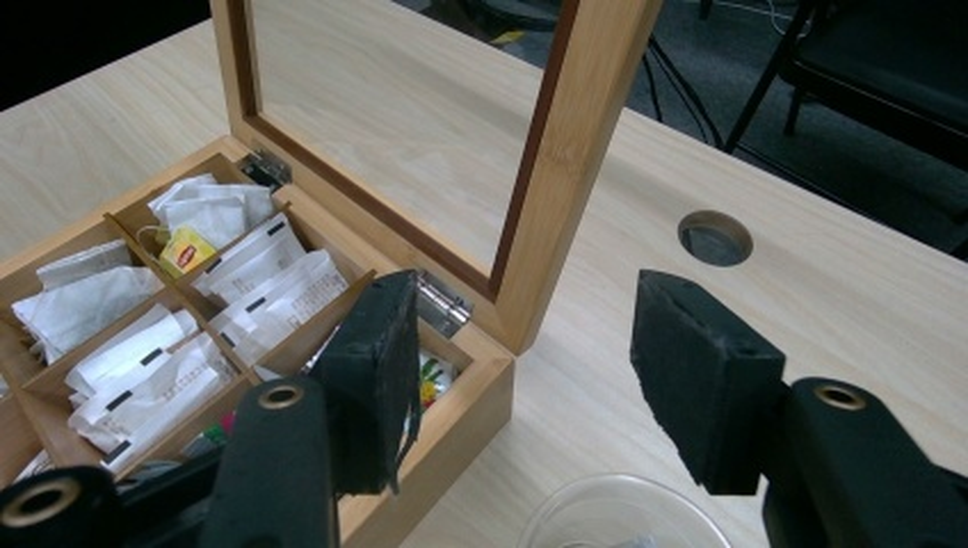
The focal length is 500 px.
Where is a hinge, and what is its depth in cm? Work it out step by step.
Location: (446, 307)
Edges: (426, 320), (449, 288)
Apparent span = √((449 − 426)² + (320 − 288)²) = 39 px
True span ≈ 1.8 cm
Depth = focal length × true span / apparent span = 500 × 1.8 / 39 = 23.1 cm
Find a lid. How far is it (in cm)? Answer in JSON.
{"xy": [382, 99], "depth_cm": 22.5}
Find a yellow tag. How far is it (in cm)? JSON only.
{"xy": [186, 252], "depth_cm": 26.5}
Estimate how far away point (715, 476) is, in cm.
7.5
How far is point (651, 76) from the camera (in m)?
1.48
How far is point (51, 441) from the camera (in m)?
0.20
